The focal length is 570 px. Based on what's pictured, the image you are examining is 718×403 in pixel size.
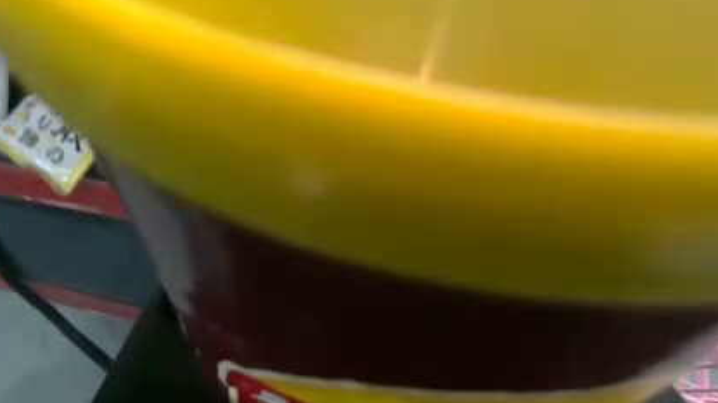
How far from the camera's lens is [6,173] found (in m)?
0.588

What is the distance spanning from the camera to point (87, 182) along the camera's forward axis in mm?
565

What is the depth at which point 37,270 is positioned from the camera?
959 mm

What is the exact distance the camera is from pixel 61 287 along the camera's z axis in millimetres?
946

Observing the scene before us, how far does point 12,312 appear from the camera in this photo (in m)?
1.031

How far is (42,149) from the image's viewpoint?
0.561 meters

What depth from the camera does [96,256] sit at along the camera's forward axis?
3.156ft

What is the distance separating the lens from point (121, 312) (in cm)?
94.0
